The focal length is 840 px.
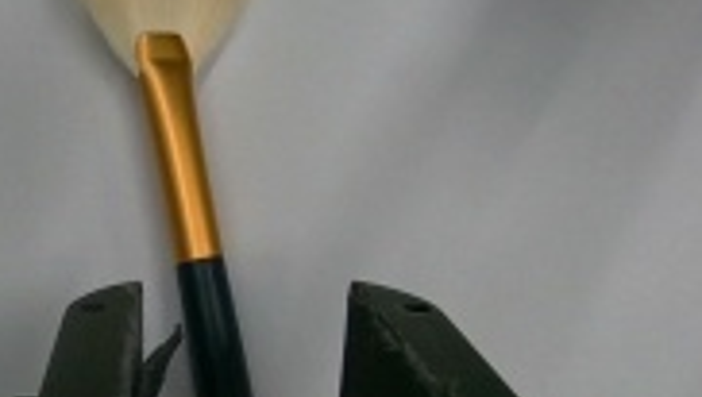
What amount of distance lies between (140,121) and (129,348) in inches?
2.16

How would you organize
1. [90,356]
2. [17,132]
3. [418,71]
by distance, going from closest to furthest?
[90,356], [17,132], [418,71]

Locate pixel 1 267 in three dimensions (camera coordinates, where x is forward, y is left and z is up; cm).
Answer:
(12.0, 5.3, -1.0)

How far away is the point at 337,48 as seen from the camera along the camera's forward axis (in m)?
0.143

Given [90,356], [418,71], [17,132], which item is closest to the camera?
[90,356]

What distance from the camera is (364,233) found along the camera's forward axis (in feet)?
0.450

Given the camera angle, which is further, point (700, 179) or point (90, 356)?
point (700, 179)

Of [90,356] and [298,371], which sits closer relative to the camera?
[90,356]

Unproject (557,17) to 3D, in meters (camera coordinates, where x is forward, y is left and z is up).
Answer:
(0.154, -0.033, 0.030)

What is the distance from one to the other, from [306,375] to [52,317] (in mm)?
40

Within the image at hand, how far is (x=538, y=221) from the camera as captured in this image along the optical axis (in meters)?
0.145

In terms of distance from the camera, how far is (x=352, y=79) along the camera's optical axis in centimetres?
14.2

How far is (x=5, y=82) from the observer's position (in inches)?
4.99

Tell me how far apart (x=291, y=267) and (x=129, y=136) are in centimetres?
3.3

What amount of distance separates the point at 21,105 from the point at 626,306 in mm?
102

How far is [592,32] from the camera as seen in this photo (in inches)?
6.12

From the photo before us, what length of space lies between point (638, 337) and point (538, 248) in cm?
2.2

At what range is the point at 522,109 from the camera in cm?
14.9

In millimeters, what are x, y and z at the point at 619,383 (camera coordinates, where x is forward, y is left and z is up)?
(143, -42, -30)

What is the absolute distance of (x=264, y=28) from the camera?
0.460 ft

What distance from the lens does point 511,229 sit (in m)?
0.144

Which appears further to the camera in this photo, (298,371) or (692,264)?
(692,264)

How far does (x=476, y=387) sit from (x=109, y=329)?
0.039 metres
